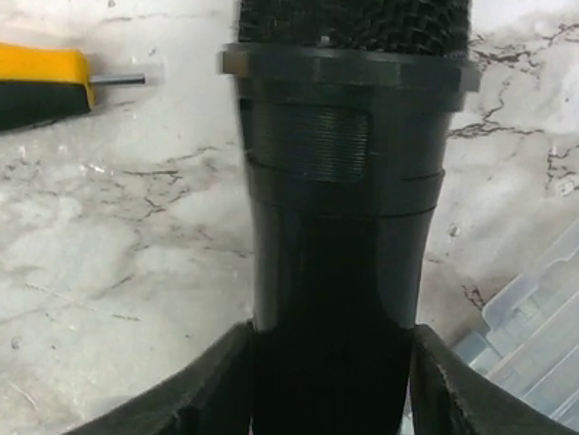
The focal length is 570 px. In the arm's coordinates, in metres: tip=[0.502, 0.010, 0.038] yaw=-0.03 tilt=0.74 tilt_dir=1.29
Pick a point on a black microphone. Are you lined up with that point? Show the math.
Black microphone: at (348, 63)
Where the gripper would land if lowered vertically: (335, 336)
Offset right in the image ≈ -0.004 m
Offset up in the image ≈ 0.061 m
Image right, in the arm's axes = (cos(yaw), sin(yaw)) = (cos(-0.03), sin(-0.03)) = (1.000, -0.030)
Image up, in the arm's axes = (-sin(yaw), cos(yaw)) = (0.030, 1.000)
Move = offset right * image right + offset up * image up = -0.004 * (1.000, -0.030) + 0.061 * (0.030, 1.000) = (-0.002, 0.061) m
Target = tip + move = (0.502, 0.010) + (-0.002, 0.061) = (0.500, 0.071) m
Length of the move = sqrt((-0.002)^2 + 0.061^2) = 0.061 m
Lined up (within 0.02 m)? 0.061 >= 0.02, so no
